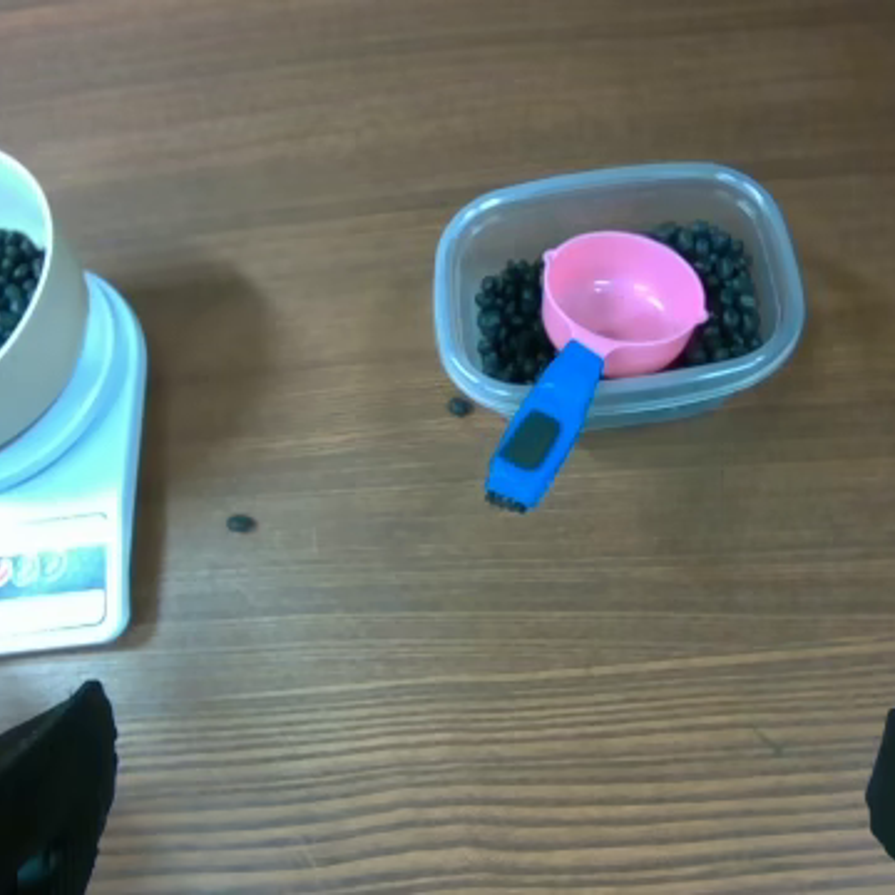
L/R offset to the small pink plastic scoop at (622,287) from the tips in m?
0.06 m to the right

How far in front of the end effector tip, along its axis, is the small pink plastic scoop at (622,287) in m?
~0.33 m

